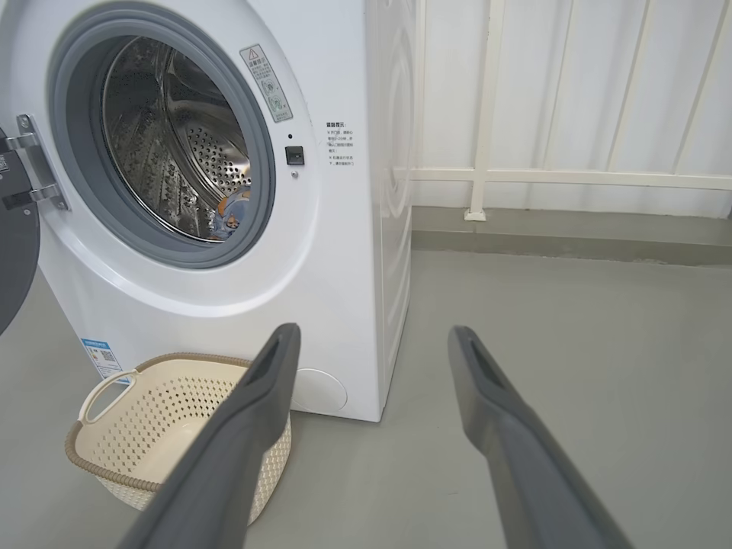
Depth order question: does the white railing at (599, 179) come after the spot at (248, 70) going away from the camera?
yep
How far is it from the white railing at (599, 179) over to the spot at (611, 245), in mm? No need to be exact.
200 mm
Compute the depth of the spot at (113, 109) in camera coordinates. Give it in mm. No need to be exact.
565 mm
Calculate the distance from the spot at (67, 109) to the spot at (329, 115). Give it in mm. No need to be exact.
367 mm
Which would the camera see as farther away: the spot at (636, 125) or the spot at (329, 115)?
the spot at (636, 125)
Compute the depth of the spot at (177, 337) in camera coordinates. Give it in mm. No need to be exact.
614 mm
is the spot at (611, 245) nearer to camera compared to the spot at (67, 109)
nope
